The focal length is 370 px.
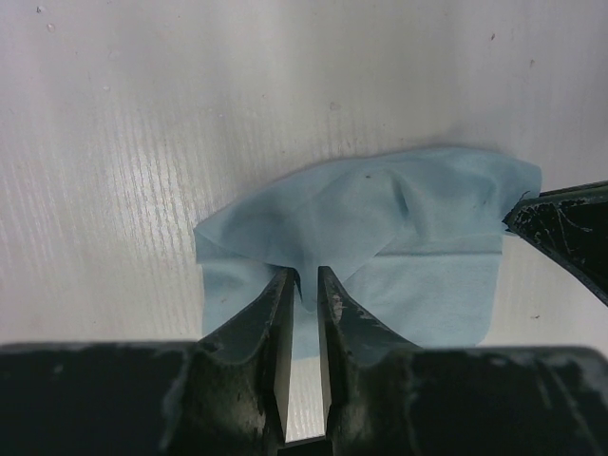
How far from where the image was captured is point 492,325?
17.7 cm

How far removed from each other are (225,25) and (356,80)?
0.052 meters

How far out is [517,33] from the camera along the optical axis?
0.147 metres

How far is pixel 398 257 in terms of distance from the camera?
6.32 inches

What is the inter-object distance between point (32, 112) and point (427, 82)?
5.78 inches

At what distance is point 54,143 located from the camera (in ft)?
0.436

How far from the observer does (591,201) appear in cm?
11.8

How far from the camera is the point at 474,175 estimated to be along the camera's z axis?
14.8cm

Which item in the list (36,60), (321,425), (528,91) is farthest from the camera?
(321,425)

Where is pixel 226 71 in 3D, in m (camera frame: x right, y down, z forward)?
(-0.030, -0.057, 0.136)

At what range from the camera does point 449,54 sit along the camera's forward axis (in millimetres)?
145

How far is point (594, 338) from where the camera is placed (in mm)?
187

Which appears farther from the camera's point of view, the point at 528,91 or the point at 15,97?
the point at 528,91

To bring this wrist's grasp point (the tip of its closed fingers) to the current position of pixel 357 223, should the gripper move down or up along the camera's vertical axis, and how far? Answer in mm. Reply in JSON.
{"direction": "up", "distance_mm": 21}

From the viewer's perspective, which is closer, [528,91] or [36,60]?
[36,60]

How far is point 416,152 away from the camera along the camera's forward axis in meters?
0.151

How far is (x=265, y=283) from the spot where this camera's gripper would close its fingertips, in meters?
0.017

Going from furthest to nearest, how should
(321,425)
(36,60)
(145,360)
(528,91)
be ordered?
(321,425) → (528,91) → (36,60) → (145,360)

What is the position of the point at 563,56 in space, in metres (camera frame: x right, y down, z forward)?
(0.106, -0.071, 0.152)

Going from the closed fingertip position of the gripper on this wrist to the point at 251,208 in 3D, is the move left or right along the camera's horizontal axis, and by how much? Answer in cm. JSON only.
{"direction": "left", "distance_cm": 2.0}

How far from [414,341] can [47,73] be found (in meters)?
0.182

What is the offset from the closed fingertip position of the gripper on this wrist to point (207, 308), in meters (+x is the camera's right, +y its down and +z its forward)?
(-0.040, 0.015, 0.005)

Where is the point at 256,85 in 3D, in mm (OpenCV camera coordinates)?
(-20, -53, 138)

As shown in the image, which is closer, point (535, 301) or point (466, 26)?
point (466, 26)

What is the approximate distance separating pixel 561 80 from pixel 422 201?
0.081 meters

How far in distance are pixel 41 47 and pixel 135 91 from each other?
0.033 m

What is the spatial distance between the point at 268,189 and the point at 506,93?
106 millimetres
